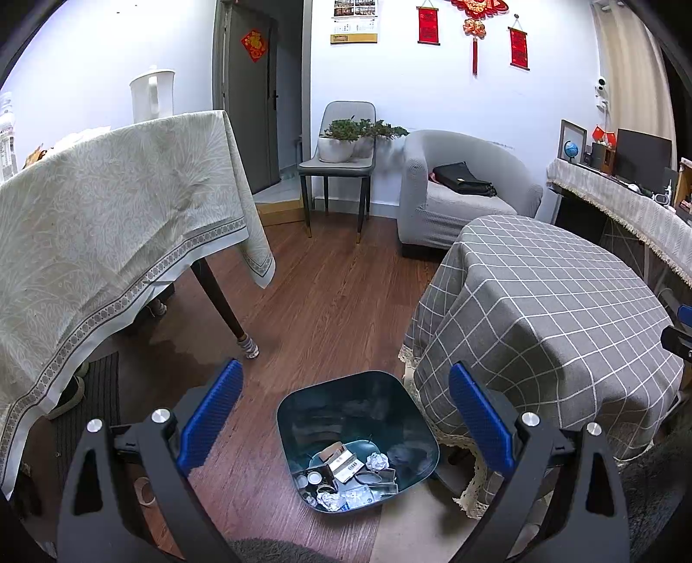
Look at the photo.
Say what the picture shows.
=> A wide-angle view of a living space with cloth-covered tables, seating and red wall decorations, with a bin of rubbish on the floor between two blue-padded gripper arms.
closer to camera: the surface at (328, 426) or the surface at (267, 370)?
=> The surface at (328, 426).
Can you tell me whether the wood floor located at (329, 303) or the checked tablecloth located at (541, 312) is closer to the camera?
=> The checked tablecloth.
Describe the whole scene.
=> A room with a wood-look floor has cloth-covered tables on the left and right and an open dark bin holding rubbish between two gripper arms with blue pads. Towards the back are a grey armchair with a black item on it, a chair holding a potted plant, and a dark door. Red decorations and a calendar hang on the white wall, and a monitor stands on a covered desk at the right.
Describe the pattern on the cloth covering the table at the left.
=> Pale leaf-like pattern with a dark decorative border
